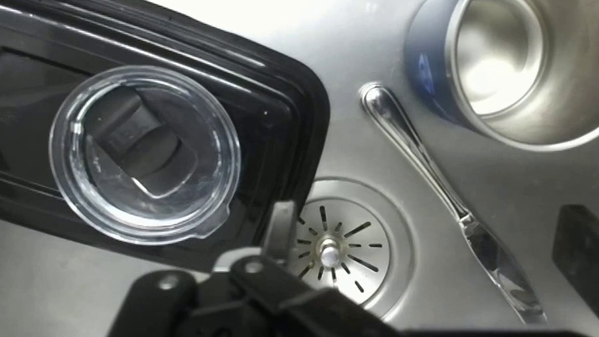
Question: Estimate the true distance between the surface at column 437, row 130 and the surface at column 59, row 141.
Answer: 21.0cm

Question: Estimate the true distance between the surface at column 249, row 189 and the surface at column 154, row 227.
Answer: 5.1cm

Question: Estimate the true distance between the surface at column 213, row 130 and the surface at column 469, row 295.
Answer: 20.3cm

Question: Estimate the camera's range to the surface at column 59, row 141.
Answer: 24.1cm

